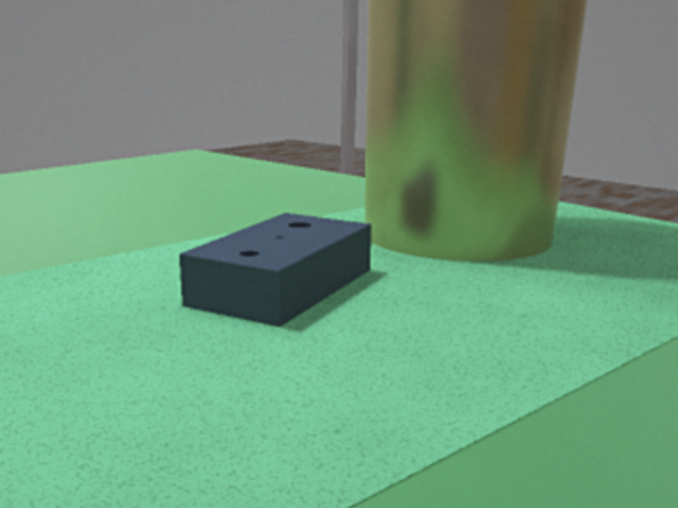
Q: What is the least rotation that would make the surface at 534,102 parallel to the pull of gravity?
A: 1 deg.
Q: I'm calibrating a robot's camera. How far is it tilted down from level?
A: 16 deg.
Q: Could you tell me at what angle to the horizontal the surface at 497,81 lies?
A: 89 deg.
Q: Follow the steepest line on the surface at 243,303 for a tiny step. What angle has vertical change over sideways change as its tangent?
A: 90 deg.
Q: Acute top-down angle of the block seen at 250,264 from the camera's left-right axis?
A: 63 deg.
